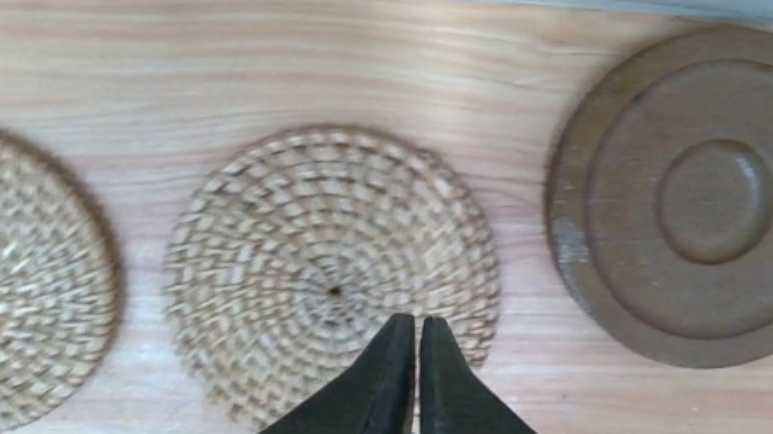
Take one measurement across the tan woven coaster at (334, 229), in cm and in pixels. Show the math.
Physical size ≈ 10.4 cm
Opposite edges: (169, 308), (485, 219)
Apparent size = √((485 − 169)² + (308 − 219)²) = 328 px
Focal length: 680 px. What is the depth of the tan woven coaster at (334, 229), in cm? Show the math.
Distance = focal length × physical size / apparent size = 680 × 10.4 / 328 = 21.6 cm
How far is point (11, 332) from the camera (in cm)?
20.7
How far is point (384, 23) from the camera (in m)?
0.205
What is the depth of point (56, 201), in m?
0.201
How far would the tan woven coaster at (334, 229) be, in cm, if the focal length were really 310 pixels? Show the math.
Distance = focal length × physical size / apparent size = 310 × 10.4 / 328 = 9.8 cm
